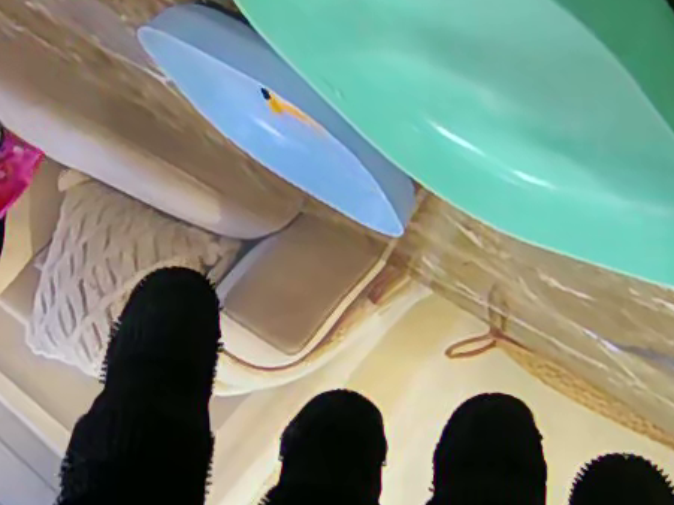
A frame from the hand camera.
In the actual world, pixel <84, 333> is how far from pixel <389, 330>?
10.3 inches.
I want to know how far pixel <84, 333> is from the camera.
27.2 inches.
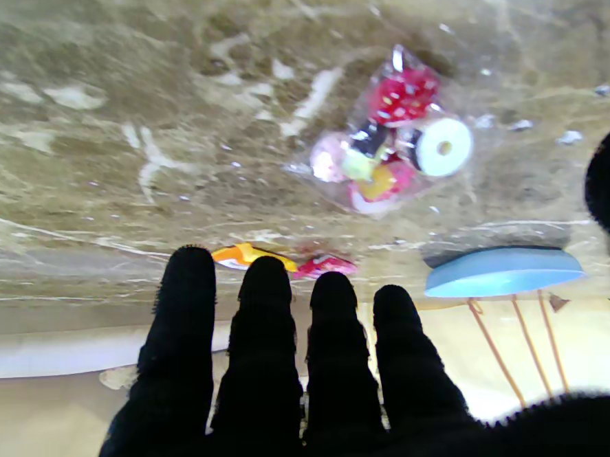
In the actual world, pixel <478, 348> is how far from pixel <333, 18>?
27.1 inches.
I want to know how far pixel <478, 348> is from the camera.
25.8 inches.
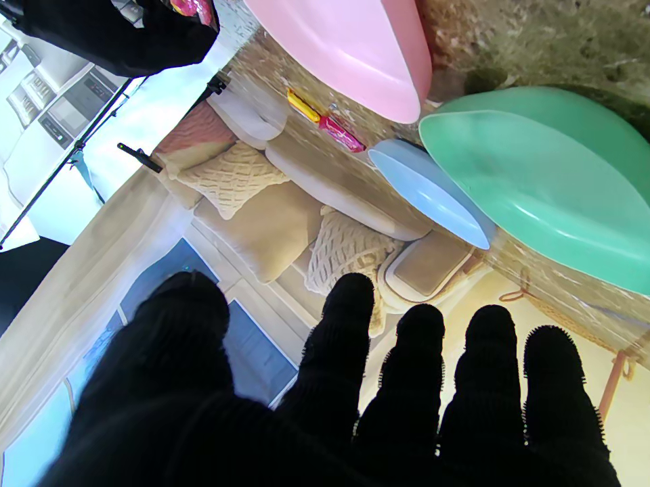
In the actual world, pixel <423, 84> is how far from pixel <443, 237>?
20.8 inches.
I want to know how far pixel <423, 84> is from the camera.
6.4 inches.
